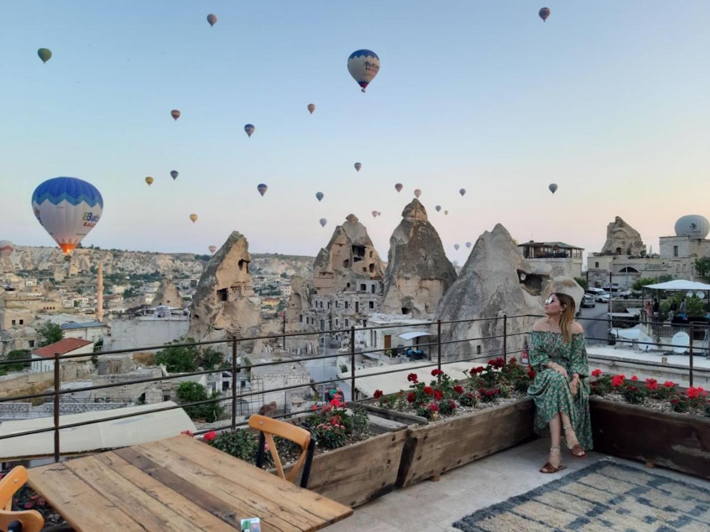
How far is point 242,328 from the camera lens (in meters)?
51.4

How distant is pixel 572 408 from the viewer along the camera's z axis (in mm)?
4839

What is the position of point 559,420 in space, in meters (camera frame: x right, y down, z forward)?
(1.80, 1.35, 4.79)

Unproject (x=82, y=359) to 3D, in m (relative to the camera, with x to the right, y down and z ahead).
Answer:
(-19.54, 6.71, 39.20)

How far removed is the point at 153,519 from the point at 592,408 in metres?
4.39

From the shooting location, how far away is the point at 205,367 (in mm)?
40567

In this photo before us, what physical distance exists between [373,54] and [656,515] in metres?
30.2

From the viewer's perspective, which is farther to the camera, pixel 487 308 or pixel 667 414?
pixel 487 308

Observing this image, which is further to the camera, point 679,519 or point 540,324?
point 540,324

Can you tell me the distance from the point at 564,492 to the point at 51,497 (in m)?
3.60

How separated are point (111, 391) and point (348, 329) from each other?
78.3ft

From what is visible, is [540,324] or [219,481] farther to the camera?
[540,324]

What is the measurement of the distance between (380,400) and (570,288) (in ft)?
117

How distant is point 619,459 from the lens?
4.95 meters

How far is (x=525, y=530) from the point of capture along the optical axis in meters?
3.60

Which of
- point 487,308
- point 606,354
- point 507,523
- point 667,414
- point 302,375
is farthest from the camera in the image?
point 487,308

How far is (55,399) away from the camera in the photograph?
336cm

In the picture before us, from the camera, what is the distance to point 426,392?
483 centimetres

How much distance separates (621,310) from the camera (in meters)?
42.1

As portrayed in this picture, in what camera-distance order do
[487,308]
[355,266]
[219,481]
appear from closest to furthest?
[219,481]
[487,308]
[355,266]

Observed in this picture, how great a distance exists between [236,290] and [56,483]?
51.6 m

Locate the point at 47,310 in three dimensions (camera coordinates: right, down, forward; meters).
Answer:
(-41.43, 6.02, 73.52)

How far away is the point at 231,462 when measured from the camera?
103 inches
